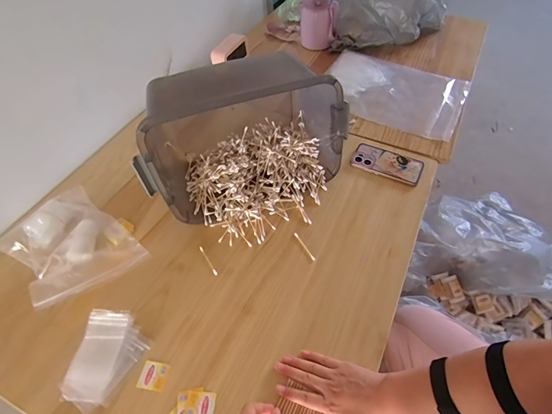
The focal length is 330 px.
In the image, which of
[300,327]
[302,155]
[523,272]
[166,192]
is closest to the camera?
[300,327]

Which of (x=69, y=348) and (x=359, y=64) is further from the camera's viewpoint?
(x=359, y=64)

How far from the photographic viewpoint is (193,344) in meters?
0.564

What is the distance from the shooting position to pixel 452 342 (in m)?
0.551

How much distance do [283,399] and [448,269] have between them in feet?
2.292

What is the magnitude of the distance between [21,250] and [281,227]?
486mm

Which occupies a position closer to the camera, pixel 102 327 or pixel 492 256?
pixel 102 327

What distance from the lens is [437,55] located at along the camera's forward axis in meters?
1.209

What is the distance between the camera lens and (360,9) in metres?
1.115

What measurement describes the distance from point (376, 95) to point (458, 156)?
0.694 m

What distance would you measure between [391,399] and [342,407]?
70 millimetres

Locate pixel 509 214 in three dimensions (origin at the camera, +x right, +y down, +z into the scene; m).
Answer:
(0.817, 0.026, 1.092)

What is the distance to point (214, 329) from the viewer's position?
57.2cm

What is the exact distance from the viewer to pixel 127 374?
21.52 inches

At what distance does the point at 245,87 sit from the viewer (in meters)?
0.585

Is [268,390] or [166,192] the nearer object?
[268,390]

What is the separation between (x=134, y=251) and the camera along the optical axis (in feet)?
2.166

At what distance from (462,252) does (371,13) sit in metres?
0.830

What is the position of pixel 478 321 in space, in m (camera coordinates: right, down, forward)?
(0.579, 0.328, 0.897)

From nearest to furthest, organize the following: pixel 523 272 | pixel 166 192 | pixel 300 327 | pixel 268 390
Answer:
pixel 268 390, pixel 300 327, pixel 166 192, pixel 523 272

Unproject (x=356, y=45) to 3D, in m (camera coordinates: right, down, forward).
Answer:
(0.270, -0.541, 1.089)

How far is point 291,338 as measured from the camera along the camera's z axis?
0.549 m

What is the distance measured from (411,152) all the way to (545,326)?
0.688m
